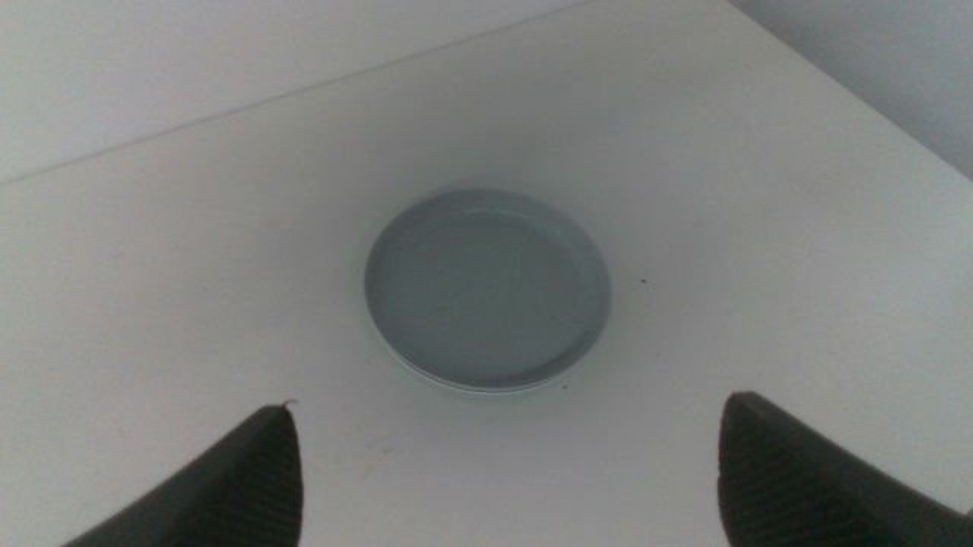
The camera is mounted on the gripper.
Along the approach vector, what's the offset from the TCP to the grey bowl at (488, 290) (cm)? 39.3 centimetres
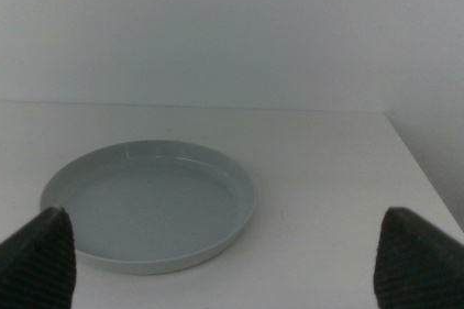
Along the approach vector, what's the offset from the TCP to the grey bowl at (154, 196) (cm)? 30.8 centimetres
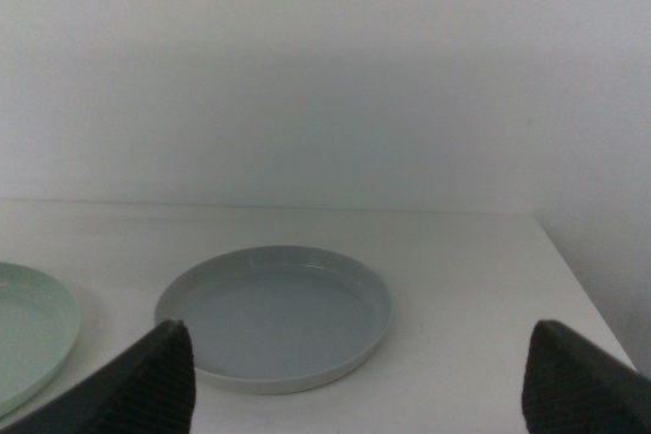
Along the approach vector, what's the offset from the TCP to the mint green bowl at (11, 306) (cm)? 29.3 centimetres
